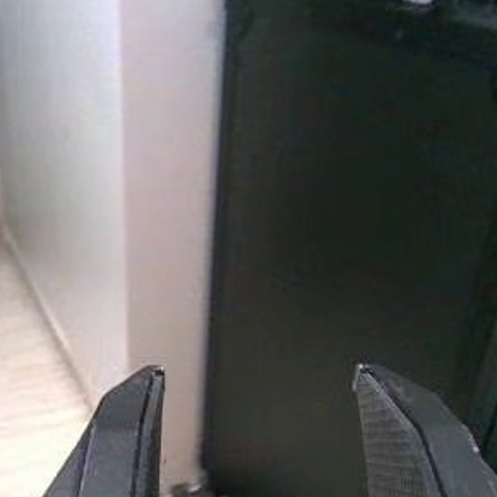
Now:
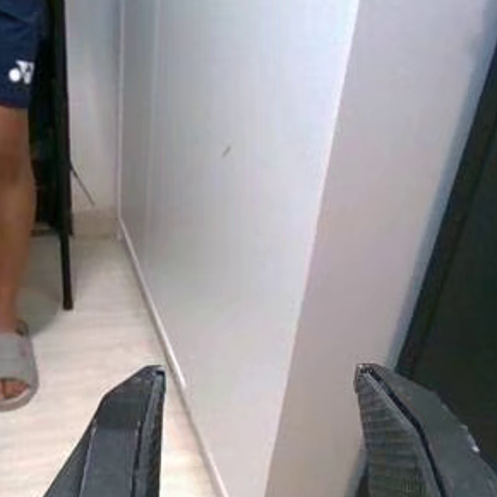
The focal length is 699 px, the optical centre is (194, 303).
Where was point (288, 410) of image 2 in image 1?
[134, 332]
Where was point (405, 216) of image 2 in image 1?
[192, 163]
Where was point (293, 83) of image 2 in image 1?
[96, 71]
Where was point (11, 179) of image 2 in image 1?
out of view
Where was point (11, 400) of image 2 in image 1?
out of view
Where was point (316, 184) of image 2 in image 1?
[119, 145]
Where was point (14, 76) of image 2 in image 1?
out of view
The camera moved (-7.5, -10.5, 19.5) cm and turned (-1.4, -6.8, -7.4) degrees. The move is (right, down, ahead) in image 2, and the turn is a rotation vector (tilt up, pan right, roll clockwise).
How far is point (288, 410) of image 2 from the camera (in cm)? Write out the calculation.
In image 1: (134, 332)
Lens distortion: small
With the camera's turn undone = (134, 332) rotated by (1.4, 6.8, 7.4) degrees = (215, 312)
Shift in y = 312 - 410 = -98 px
Pixels from centre = 312 - 303 = 9 px
Depth = (focal length * move down - pixels from centre * move ahead) / shift = (699 * (-10.5) - 9 * 19.5) / (-98) = (-7339.5 - 175.5) / (-98) = -7515 / (-98) = 76.7 cm
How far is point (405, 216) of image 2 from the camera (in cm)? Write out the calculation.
In image 1: (192, 163)
Lens distortion: small
With the camera's turn undone = (192, 163) rotated by (1.4, 6.8, 7.4) degrees = (295, 150)
Shift in x = 295 - 405 = -110 px
Pixels from centre = 295 - 194 = 101 px
Depth = (focal length * move right - pixels from centre * move ahead) / shift = (699 * (-7.5) - 101 * 19.5) / (-110) = (-5242.5 - 1969.5) / (-110) = -7212 / (-110) = 65.6 cm
